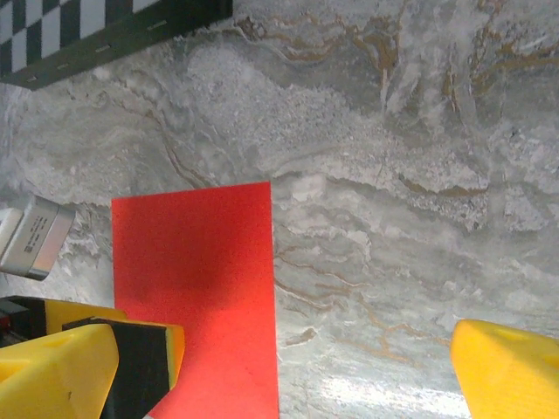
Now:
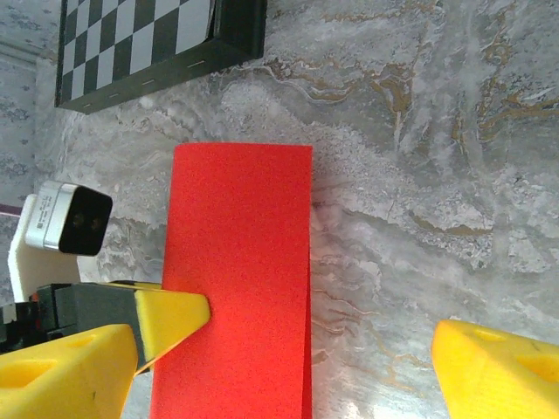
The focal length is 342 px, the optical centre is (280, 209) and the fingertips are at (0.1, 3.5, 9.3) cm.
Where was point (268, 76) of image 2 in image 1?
[239, 37]
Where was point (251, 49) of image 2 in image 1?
[218, 8]
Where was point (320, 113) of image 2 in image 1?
[298, 76]
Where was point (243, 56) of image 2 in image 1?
[210, 15]
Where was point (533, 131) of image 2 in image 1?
[529, 82]
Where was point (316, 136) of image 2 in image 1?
[295, 100]
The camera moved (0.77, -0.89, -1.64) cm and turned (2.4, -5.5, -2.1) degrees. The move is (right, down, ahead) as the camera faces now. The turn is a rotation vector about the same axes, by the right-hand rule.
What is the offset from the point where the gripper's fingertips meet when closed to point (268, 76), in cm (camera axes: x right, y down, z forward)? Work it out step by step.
In image 1: (239, 37)
Lens distortion: small
Corrected for the turn = (239, 37) rotated by (-2.4, 5.5, 2.1) degrees = (278, 55)
Parallax in y = 55 - 76 = -21 px
Pixels from centre = 55 - 209 = -154 px
Depth = (focal length × move down - pixels from centre × move ahead) / parallax = (342 × (-0.89) - (-154) × (-1.64)) / (-21) = (-304.38 - 252.56) / (-21) = -556.94 / (-21) = 26.5 cm
Right of the camera = (x - centre x) × depth / focal length = (268 - 280) × 26.5 / 342 = -0.9 cm
Down from the camera = (y - centre y) × depth / focal length = (76 - 209) × 26.5 / 342 = -10.3 cm
From the fingertips = (right, down, depth) - fingertips = (-0.9, -10.3, 26.5) - (0.1, 3.5, 9.3) = (-1.0, -13.8, 17.2) cm
Between the fingers? no
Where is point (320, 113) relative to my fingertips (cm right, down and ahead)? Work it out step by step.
In image 1: (298, 76)
Lens distortion: small
Corrected for the turn = (298, 76) rotated by (-2.4, 5.5, 2.1) degrees = (335, 92)
Parallax in y = 92 - 113 = -21 px
Pixels from centre = 92 - 209 = -117 px
Depth = (focal length × move down - pixels from centre × move ahead) / parallax = (342 × (-0.89) - (-117) × (-1.64)) / (-21) = (-304.38 - 191.88) / (-21) = -496.26 / (-21) = 23.6 cm
Right of the camera = (x - centre x) × depth / focal length = (320 - 280) × 23.6 / 342 = 2.8 cm
Down from the camera = (y - centre y) × depth / focal length = (113 - 209) × 23.6 / 342 = -6.6 cm
From the fingertips = (right, down, depth) - fingertips = (2.8, -6.6, 23.6) - (0.1, 3.5, 9.3) = (2.7, -10.1, 14.3) cm
Between the fingers? no
